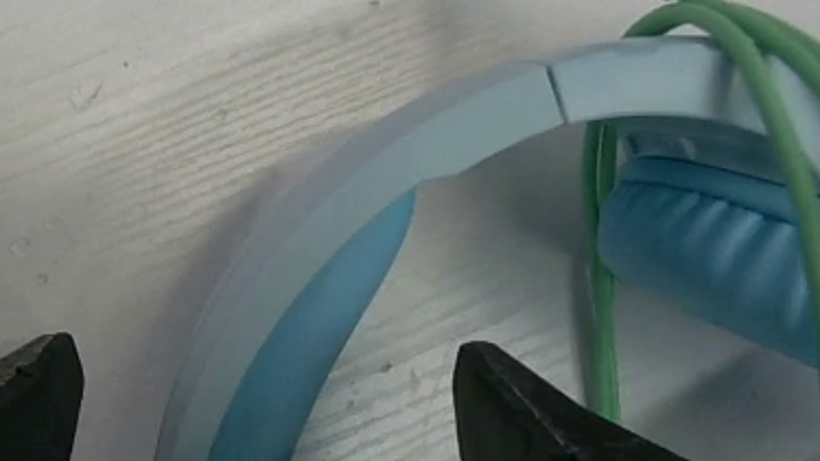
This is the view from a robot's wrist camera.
(1) How close are the fingertips to the headband at pixel (246, 453), distance-wise?
Solution: 19 mm
